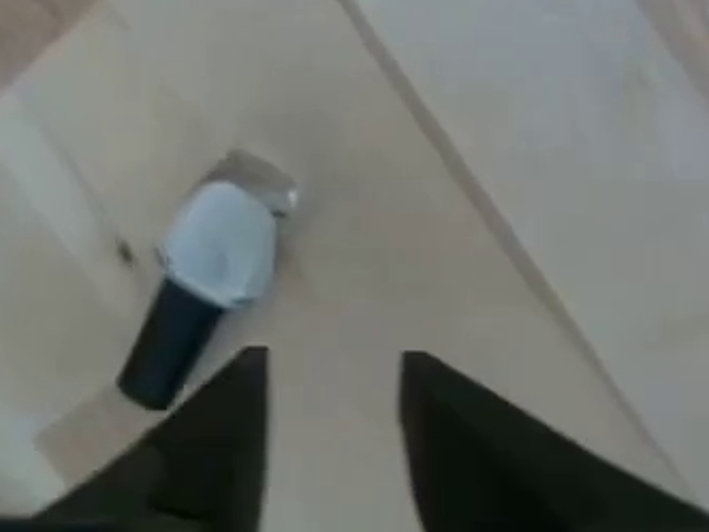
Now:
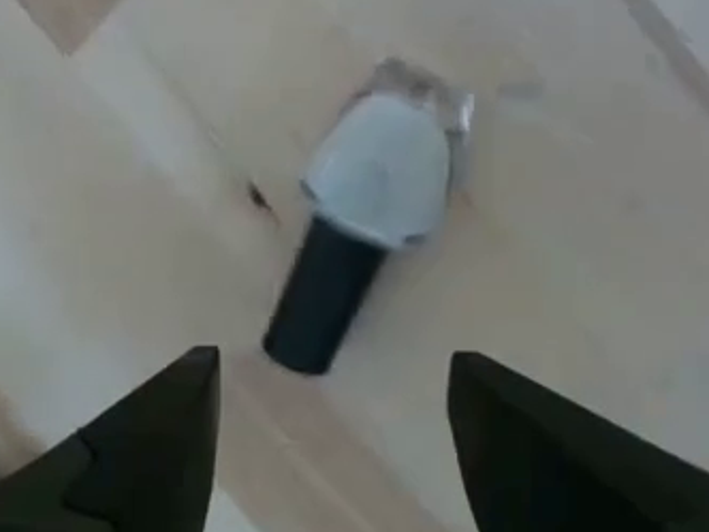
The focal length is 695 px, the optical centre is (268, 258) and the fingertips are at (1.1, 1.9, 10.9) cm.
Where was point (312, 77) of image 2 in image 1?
[175, 158]
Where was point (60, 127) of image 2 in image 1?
out of view
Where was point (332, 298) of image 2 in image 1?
[176, 346]
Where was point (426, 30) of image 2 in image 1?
[267, 130]
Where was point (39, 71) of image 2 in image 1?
out of view
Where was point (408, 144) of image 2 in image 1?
[241, 223]
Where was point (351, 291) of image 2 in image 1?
[191, 341]
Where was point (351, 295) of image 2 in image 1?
[191, 345]
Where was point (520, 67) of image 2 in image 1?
[338, 167]
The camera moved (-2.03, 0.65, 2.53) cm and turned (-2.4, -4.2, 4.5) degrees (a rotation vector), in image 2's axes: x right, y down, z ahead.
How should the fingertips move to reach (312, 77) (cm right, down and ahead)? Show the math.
Match in image 1: (175, 158)
Lens distortion: small
Corrected for the turn = (175, 158) rotated by (2.4, 4.2, -4.5) degrees = (217, 135)
Disparity in x = 217 - 312 = -95 px
Pixels from centre = 217 - 268 = -51 px
Depth = (focal length · move right - pixels from centre · move ahead) / disparity = (695 · (-2.03) - (-51) · 2.53) / (-95) = (-1410.85 - (-129.03)) / (-95) = -1281.82 / (-95) = 13.5 cm
Right of the camera = (x - centre x) · depth / focal length = (312 - 268) · 13.5 / 695 = 0.9 cm
Down from the camera = (y - centre y) · depth / focal length = (77 - 258) · 13.5 / 695 = -3.5 cm
From the fingertips = (right, down, depth) - fingertips = (0.9, -3.5, 13.5) - (1.1, 1.9, 10.9) = (-0.2, -5.4, 2.6) cm
Between the fingers? no
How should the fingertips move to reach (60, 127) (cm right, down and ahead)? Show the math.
Match in image 1: out of view, so can't triangulate
Depth by eye ≈ 15.4 cm
Right of the camera = (x - centre x) · depth / focal length = (60 - 268) · 15.4 / 695 = -4.6 cm
Down from the camera = (y - centre y) · depth / focal length = (127 - 258) · 15.4 / 695 = -2.9 cm
From the fingertips = (right, down, depth) - fingertips = (-4.6, -2.9, 15.4) - (1.1, 1.9, 10.9) = (-5.7, -4.8, 4.5) cm
Between the fingers? no
